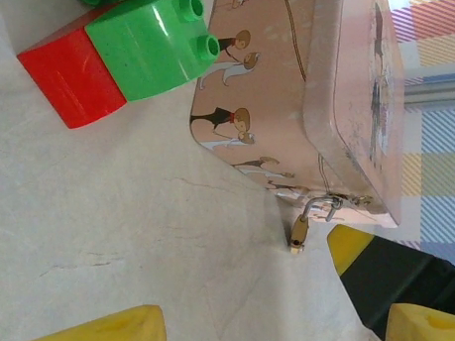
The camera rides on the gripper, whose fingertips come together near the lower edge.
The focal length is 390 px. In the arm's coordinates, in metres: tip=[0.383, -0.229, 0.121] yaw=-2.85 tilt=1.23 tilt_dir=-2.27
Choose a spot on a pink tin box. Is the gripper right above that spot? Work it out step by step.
Pink tin box: pixel (298, 103)
Where the gripper would land: (5, 294)
Gap right in the picture ≈ 0.087 m
Gap up in the picture ≈ 0.079 m
Picture right, in the arm's axes = (cos(yaw), sin(yaw)) = (cos(-2.85), sin(-2.85)) = (-0.958, -0.287)
Picture up, in the arm's axes = (-sin(yaw), cos(yaw)) = (0.287, -0.958)
Move = gap right × picture right + gap up × picture up = 0.087 × (-0.958, -0.287) + 0.079 × (0.287, -0.958) = (-0.061, -0.101) m
New position = tip + move = (0.383, -0.229) + (-0.061, -0.101) = (0.322, -0.330) m
Length of the move = √((-0.061)² + (-0.101)²) = 0.118 m
Lined up (within 0.02 m)? 0.118 ≥ 0.02, so no
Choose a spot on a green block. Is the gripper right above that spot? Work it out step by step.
Green block: pixel (155, 46)
Where the gripper would land: (5, 294)
Gap right in the picture ≈ 0.022 m
Gap up in the picture ≈ 0.088 m
Picture right, in the arm's axes = (cos(yaw), sin(yaw)) = (cos(-2.85), sin(-2.85)) = (-0.958, -0.287)
Picture up, in the arm's axes = (-sin(yaw), cos(yaw)) = (0.287, -0.958)
Move = gap right × picture right + gap up × picture up = 0.022 × (-0.958, -0.287) + 0.088 × (0.287, -0.958) = (0.004, -0.091) m
New position = tip + move = (0.383, -0.229) + (0.004, -0.091) = (0.387, -0.320) m
Length of the move = √(0.004² + (-0.091)²) = 0.091 m
Lined up (within 0.02 m)? 0.091 ≥ 0.02, so no
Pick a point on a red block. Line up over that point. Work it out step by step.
Red block: pixel (64, 63)
Where the gripper would land: (5, 294)
Gap right in the picture ≈ 0.006 m
Gap up in the picture ≈ 0.081 m
Picture right, in the arm's axes = (cos(yaw), sin(yaw)) = (cos(-2.85), sin(-2.85)) = (-0.958, -0.287)
Picture up, in the arm's axes = (-sin(yaw), cos(yaw)) = (0.287, -0.958)
Move = gap right × picture right + gap up × picture up = 0.006 × (-0.958, -0.287) + 0.081 × (0.287, -0.958) = (0.017, -0.079) m
New position = tip + move = (0.383, -0.229) + (0.017, -0.079) = (0.400, -0.308) m
Length of the move = √(0.017² + (-0.079)²) = 0.081 m
Lined up before the move (within 0.02 m)? 0.081 ≥ 0.02, so no
